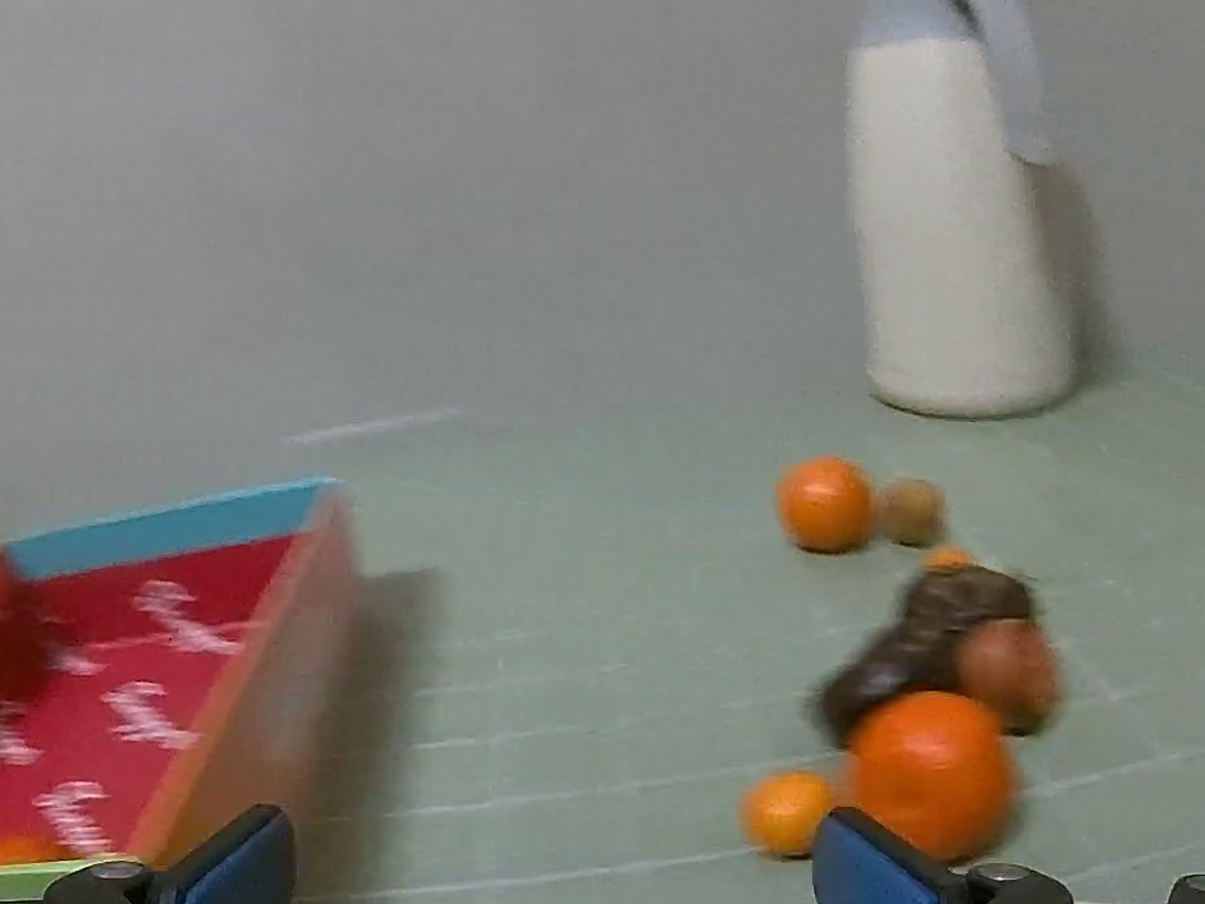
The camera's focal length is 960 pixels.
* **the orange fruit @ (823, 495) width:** 4.0 cm.
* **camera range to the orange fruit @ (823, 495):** 37.0 cm.
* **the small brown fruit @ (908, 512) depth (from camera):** 36.5 cm.
